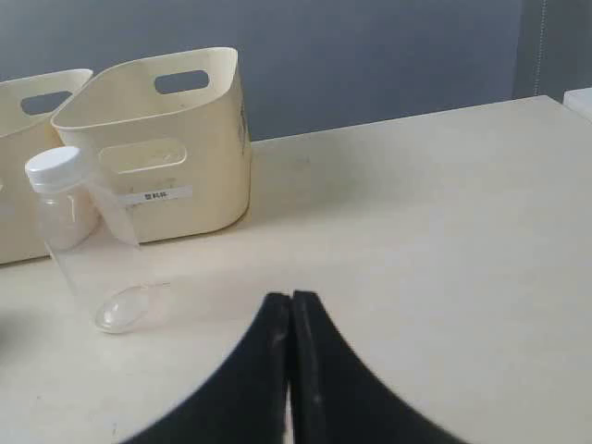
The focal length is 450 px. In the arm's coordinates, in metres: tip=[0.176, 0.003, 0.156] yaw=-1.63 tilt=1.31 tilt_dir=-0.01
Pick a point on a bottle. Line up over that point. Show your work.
Bottle: at (85, 224)
Spot straight below the gripper: below the image
Offset right in the image ≈ -0.170 m
Offset up in the image ≈ 0.187 m
Image right, in the arm's axes = (cos(yaw), sin(yaw)) = (cos(-1.63), sin(-1.63)) = (-0.059, -0.998)
Image up, in the arm's axes = (-sin(yaw), cos(yaw)) = (0.998, -0.059)
Move = offset right * image right + offset up * image up = -0.170 * (-0.059, -0.998) + 0.187 * (0.998, -0.059) = (0.197, 0.159) m
Target = tip + move = (0.176, 0.003) + (0.197, 0.159) = (0.373, 0.162) m
Length of the move = sqrt(0.197^2 + 0.159^2) = 0.253 m
Lined up before moving (within 0.02 m)? 0.253 >= 0.02, so no
